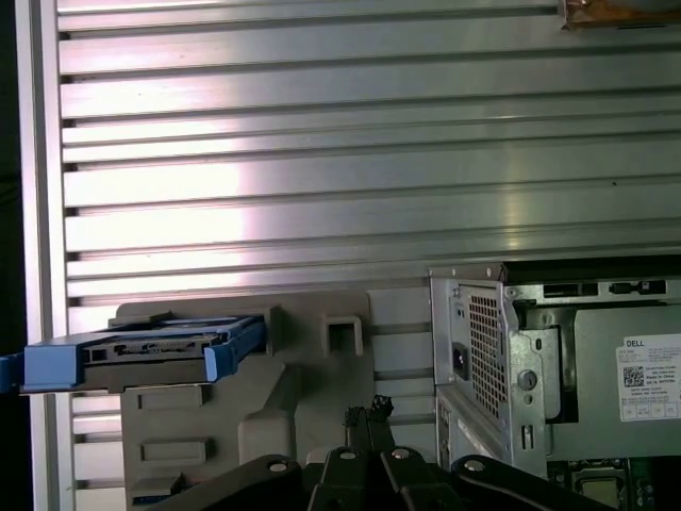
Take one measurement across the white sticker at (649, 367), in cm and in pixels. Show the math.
True size ≈ 4.2 cm
Edge pixels: (648, 335), (652, 419)
Size in pixels = √((652 - 648)² + (419 - 335)²) = 84 px
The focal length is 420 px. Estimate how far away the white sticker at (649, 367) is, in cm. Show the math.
Distance = focal length × true size / size in pixels = 420 × 4.2 / 84 = 21.0 cm
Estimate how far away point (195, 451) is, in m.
0.347
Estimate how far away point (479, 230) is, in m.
0.371
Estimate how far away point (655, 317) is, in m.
0.211
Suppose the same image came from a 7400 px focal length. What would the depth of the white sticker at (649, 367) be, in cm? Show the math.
Distance = focal length × true size / size in pixels = 7400 × 4.2 / 84 = 370.0 cm
